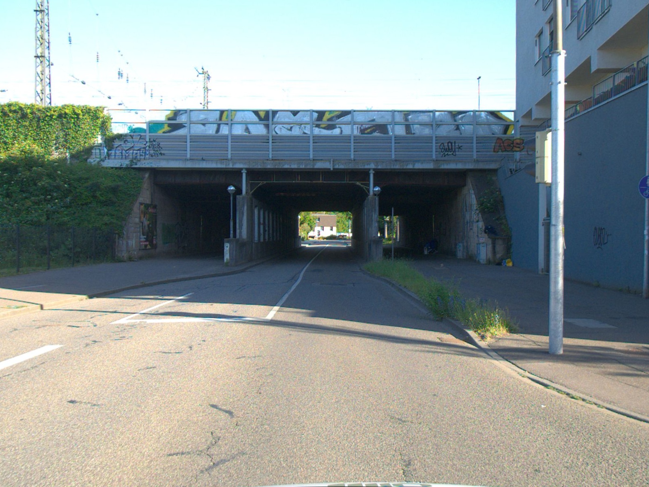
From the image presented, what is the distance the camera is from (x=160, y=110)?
40.4 m

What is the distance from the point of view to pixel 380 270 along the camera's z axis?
92.7 ft

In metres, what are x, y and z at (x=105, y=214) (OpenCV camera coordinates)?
(-11.84, -1.49, 35.78)

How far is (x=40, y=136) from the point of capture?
40385mm

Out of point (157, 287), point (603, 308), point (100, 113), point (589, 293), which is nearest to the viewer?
point (603, 308)

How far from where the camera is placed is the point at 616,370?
8.25m

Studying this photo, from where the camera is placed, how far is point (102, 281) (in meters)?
24.1

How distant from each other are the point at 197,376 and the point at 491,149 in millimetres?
35018

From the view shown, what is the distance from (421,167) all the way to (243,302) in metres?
25.5

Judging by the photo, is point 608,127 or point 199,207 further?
point 199,207

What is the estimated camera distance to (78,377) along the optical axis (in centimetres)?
767

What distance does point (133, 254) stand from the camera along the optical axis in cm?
3740

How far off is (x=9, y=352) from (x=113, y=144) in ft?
107

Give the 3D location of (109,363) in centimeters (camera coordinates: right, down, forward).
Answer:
(-275, 146, 848)

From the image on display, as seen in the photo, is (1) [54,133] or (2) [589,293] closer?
(2) [589,293]

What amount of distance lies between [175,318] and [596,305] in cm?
950

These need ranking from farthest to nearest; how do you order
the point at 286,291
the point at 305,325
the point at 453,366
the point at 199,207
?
the point at 199,207
the point at 286,291
the point at 305,325
the point at 453,366

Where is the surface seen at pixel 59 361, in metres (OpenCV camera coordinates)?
(-3.50, 1.48, 8.80)

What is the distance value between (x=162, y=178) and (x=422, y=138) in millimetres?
16610

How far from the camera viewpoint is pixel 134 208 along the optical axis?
1470 inches

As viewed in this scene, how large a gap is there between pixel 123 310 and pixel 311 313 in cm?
449

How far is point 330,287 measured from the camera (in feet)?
70.3

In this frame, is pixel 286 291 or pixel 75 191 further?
pixel 75 191
